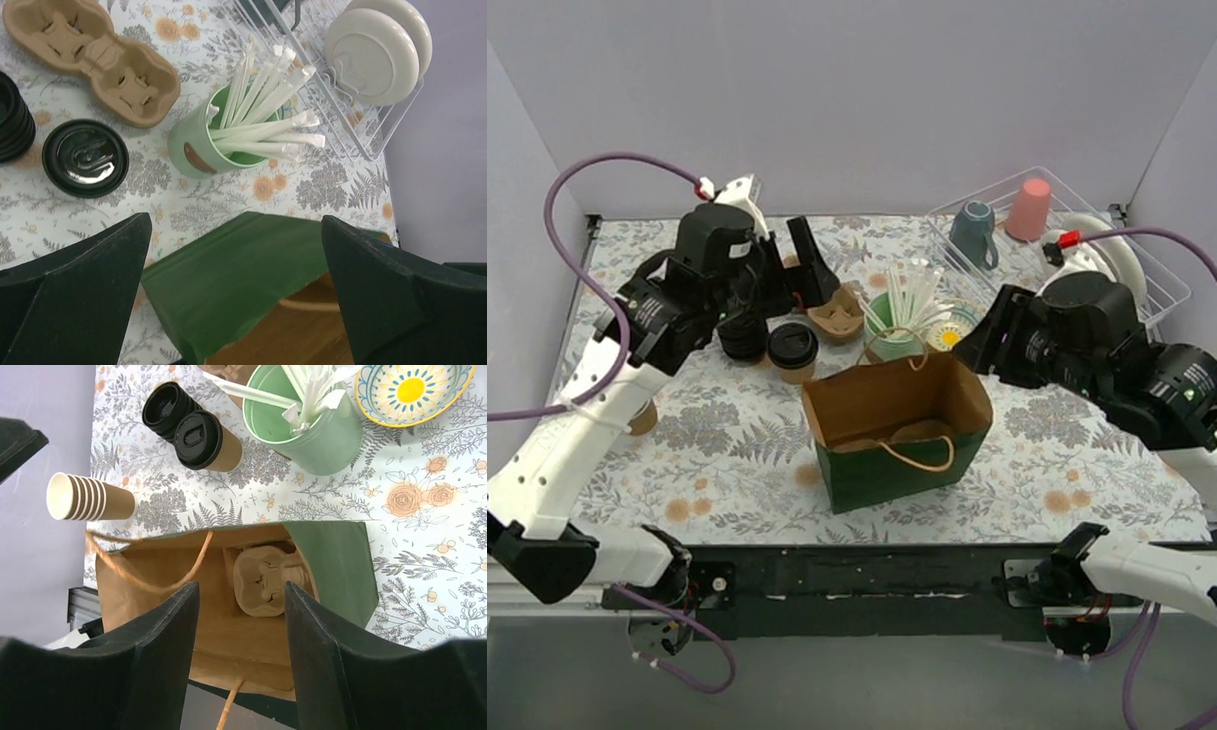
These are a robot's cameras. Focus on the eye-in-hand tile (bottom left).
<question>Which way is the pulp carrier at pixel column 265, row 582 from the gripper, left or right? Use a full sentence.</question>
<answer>The side of the gripper that the pulp carrier at pixel column 265, row 582 is on is the right.</answer>
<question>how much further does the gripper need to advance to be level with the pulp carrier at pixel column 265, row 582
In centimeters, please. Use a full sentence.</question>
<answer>The axial distance from the jaws to the pulp carrier at pixel column 265, row 582 is 18.9 cm.</answer>
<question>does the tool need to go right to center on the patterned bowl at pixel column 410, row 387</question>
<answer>yes</answer>
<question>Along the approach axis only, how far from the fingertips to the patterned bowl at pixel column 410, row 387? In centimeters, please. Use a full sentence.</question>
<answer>The gripper's remaining advance to be level with the patterned bowl at pixel column 410, row 387 is 32.6 cm.</answer>
